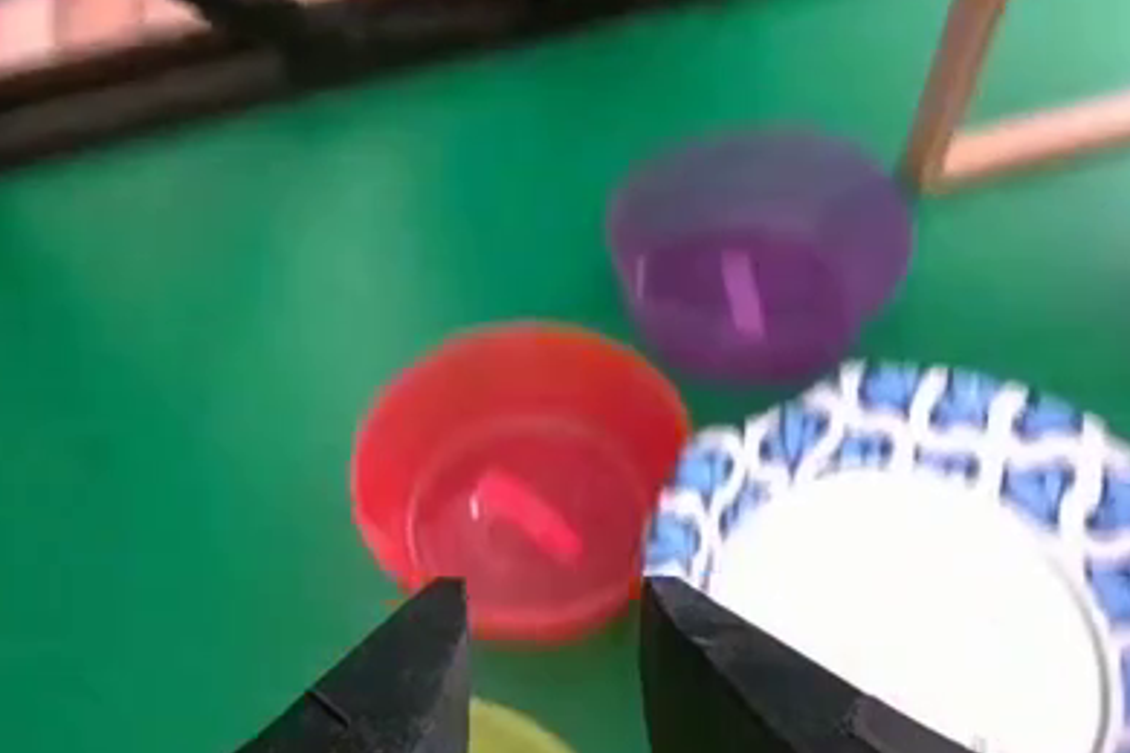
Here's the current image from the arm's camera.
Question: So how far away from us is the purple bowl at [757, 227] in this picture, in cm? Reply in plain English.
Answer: The camera is separated from the purple bowl at [757, 227] by 42.0 centimeters.

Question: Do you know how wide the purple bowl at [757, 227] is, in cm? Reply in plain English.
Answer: Side to side, the width of the purple bowl at [757, 227] is about 11.3 centimeters.

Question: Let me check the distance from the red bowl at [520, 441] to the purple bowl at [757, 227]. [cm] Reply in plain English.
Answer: The estimated distance from the purple bowl at [757, 227] to the red bowl at [520, 441] is 15.1 centimeters.

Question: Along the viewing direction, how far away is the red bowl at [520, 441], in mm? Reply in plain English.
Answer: The red bowl at [520, 441] lies at roughly 375 millimeters from the camera.

